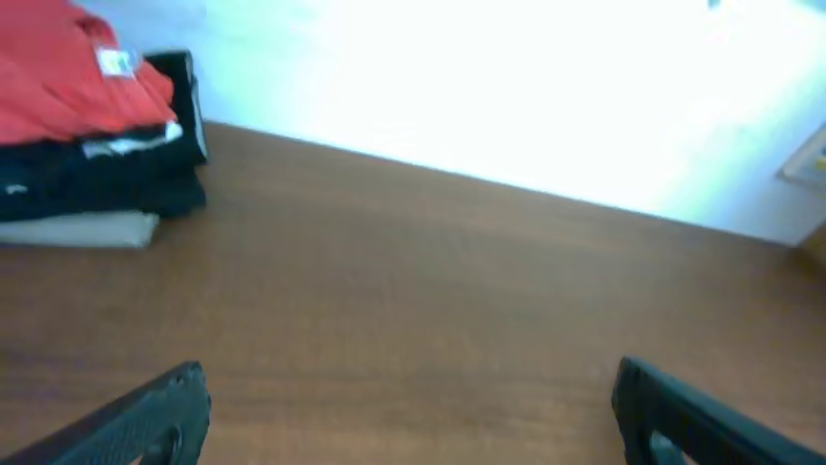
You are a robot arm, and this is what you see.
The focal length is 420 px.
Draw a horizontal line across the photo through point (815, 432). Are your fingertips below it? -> No.
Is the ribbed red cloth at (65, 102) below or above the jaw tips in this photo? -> The ribbed red cloth at (65, 102) appears above the jaw tips in the photo.
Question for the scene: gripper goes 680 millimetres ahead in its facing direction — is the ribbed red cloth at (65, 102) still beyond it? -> No.
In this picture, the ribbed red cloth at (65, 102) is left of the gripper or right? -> The answer is left.
